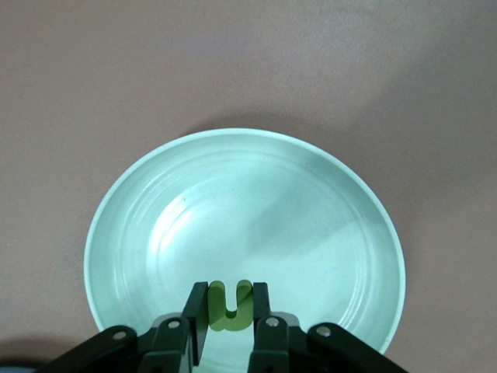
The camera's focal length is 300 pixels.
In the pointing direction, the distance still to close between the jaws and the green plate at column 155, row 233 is 3 cm.
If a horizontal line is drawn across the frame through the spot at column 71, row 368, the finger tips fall above it.
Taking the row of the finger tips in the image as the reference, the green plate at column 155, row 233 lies above it.
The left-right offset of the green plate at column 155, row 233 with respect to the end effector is 5 cm to the left.
